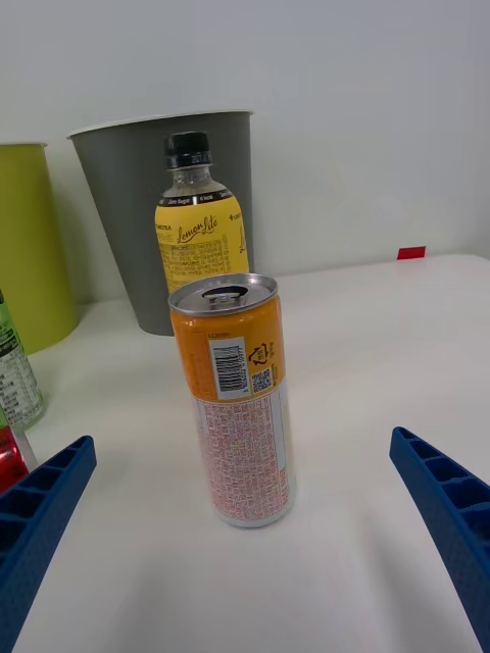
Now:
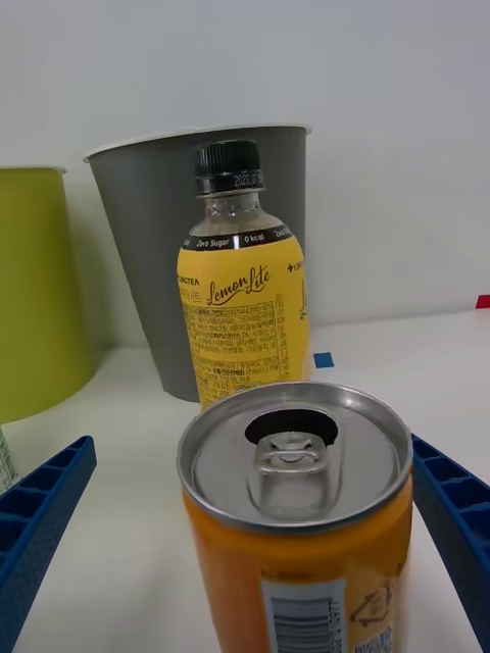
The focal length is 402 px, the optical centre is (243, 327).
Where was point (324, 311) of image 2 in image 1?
[273, 265]
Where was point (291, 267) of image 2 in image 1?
[232, 217]
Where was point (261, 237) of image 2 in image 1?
[211, 197]
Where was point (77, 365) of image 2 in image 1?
[65, 313]
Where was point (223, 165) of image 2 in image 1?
[184, 149]
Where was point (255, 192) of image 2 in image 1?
[206, 166]
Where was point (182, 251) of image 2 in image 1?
[158, 208]
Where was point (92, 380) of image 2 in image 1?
[78, 326]
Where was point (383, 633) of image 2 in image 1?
[265, 371]
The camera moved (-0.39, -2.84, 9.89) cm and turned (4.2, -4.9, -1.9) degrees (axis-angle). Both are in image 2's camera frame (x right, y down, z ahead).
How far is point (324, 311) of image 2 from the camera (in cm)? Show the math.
Same point in image 1: (273, 265)
Lens distortion: small
Without the rotation = (273, 265) rotated by (-4.2, 4.9, 1.9) degrees = (309, 296)
Parallax in x = 309 − 324 = -15 px
Pixels from centre = 309 − 243 = 66 px
Depth = (focal length × move right − pixels from centre × move ahead) ÷ parallax = (402 × (-0.39) − 66 × 9.89) ÷ (-15) = (-156.78 − 652.74) ÷ (-15) = -809.52 ÷ (-15) = 54.0 cm
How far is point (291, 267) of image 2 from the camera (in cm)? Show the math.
Same point in image 1: (232, 217)
Lens distortion: small
Without the rotation = (232, 217) rotated by (-4.2, 4.9, 1.9) degrees = (269, 248)
Parallax in x = 269 − 291 = -22 px
Pixels from centre = 269 − 243 = 26 px
Depth = (focal length × move right − pixels from centre × move ahead) ÷ parallax = (402 × (-0.39) − 26 × 9.89) ÷ (-22) = (-156.78 − 257.14) ÷ (-22) = -413.92 ÷ (-22) = 18.8 cm
